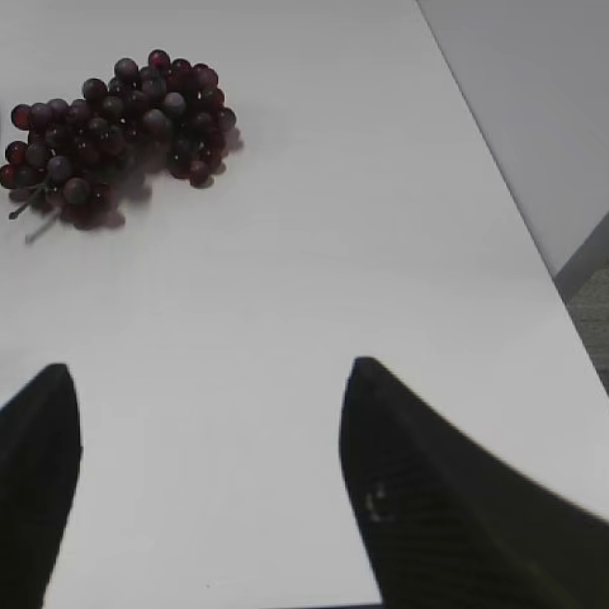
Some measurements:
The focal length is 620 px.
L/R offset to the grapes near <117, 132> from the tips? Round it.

left 5 centimeters

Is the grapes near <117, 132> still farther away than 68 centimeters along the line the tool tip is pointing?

no

